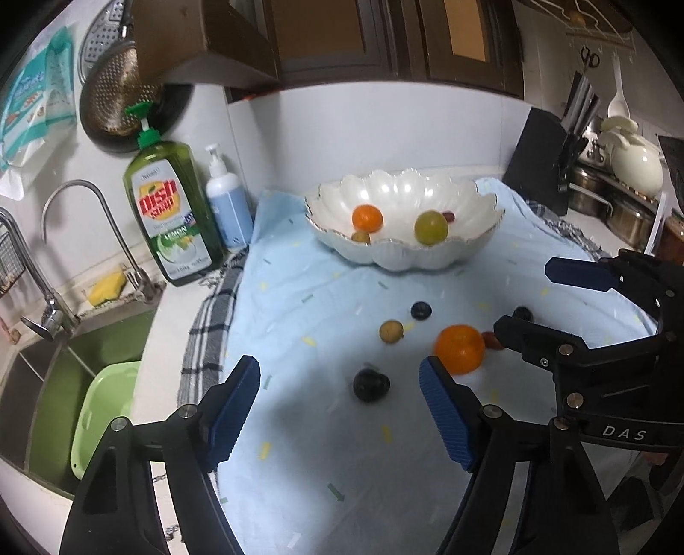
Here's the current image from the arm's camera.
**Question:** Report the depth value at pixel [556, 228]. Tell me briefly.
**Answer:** Around 37.9 cm.

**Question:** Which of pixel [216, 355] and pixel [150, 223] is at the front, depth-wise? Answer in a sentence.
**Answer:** Pixel [216, 355] is nearer.

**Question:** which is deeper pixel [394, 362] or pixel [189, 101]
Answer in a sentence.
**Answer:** It would be pixel [189, 101].

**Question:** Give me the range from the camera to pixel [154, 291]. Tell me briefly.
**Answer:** Maybe 38.8 cm.

